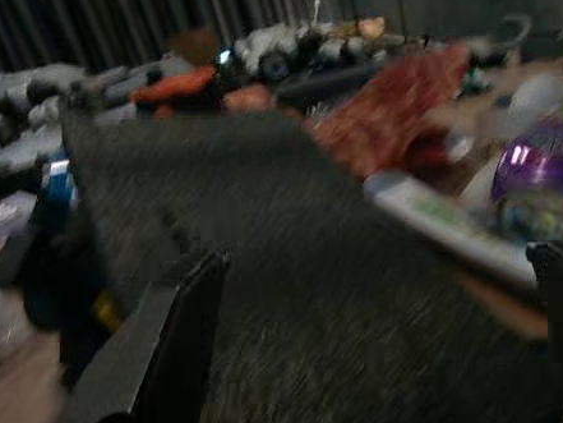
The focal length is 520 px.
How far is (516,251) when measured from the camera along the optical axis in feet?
0.81

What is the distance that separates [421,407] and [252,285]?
7.9 cm

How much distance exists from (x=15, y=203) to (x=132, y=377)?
0.51m

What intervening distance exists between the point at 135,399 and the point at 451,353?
157 mm

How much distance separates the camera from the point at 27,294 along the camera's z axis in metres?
0.27

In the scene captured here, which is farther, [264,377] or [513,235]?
[513,235]

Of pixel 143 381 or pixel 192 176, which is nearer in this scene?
pixel 143 381

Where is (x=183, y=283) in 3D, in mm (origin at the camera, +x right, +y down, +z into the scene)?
(-16, 12, 86)

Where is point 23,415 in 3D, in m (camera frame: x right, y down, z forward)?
(-0.133, 0.106, 0.289)

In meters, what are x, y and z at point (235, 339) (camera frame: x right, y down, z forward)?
(-0.016, 0.045, 0.190)

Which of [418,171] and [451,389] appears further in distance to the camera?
[418,171]

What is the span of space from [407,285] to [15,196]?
0.45 m

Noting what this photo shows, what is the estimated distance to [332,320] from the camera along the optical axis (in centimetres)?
20.2

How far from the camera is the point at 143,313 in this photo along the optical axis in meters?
0.08

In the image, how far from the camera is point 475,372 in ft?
0.62

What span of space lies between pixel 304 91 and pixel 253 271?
382 millimetres

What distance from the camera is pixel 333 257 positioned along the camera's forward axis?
0.23m

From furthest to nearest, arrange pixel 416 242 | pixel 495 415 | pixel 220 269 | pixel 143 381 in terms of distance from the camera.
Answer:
pixel 416 242 → pixel 495 415 → pixel 220 269 → pixel 143 381

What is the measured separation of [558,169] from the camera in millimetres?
258

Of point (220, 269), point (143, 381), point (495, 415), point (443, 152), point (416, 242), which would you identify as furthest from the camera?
point (443, 152)

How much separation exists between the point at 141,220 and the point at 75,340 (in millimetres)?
90

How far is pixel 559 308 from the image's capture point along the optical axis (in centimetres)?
9.1

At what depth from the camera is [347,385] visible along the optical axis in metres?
0.18
